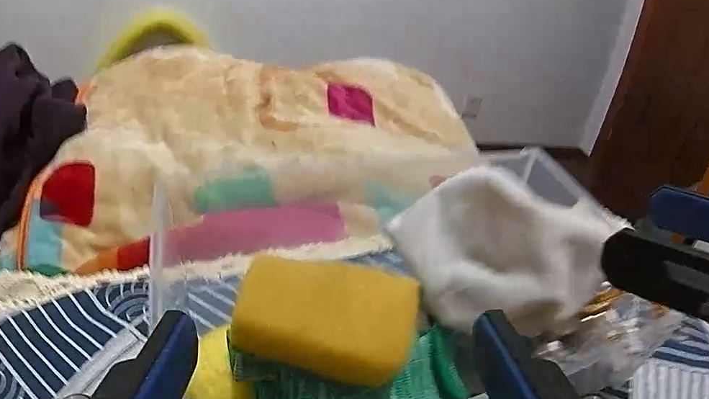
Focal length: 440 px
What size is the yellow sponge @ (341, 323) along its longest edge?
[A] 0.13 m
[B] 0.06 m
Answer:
B
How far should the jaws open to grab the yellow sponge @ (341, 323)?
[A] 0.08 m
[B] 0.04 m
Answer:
B
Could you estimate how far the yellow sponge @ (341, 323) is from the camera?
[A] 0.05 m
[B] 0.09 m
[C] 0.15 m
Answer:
C
